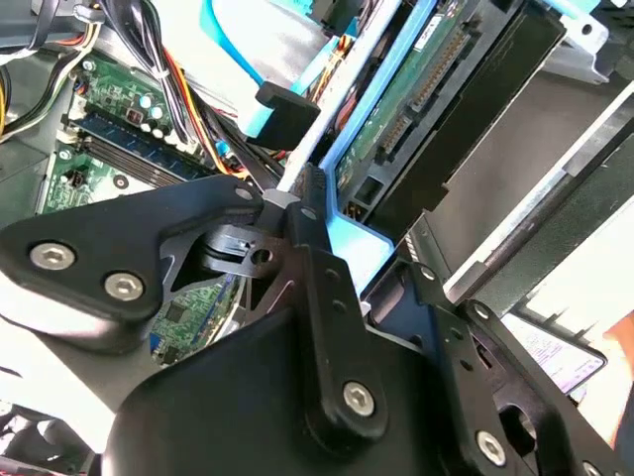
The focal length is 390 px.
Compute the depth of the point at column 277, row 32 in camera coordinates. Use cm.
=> Along the camera's viewing axis, the point at column 277, row 32 is 26.7 centimetres out.
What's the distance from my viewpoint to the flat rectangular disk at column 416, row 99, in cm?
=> The image puts the flat rectangular disk at column 416, row 99 at a depth of 12.7 centimetres.
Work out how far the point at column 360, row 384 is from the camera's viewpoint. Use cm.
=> The point at column 360, row 384 has a depth from the camera of 6.5 centimetres.
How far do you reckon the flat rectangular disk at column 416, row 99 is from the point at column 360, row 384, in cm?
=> The estimated distance from the point at column 360, row 384 to the flat rectangular disk at column 416, row 99 is 9.6 centimetres.
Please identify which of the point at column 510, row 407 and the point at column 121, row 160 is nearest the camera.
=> Checking the point at column 510, row 407 against the point at column 121, row 160, the one with less depth is the point at column 510, row 407.
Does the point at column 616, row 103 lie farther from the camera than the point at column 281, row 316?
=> Yes.
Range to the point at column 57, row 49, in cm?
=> The camera depth at the point at column 57, row 49 is 26.3 centimetres.
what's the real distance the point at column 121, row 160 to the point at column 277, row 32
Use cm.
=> The point at column 121, row 160 and the point at column 277, row 32 are 14.6 centimetres apart.
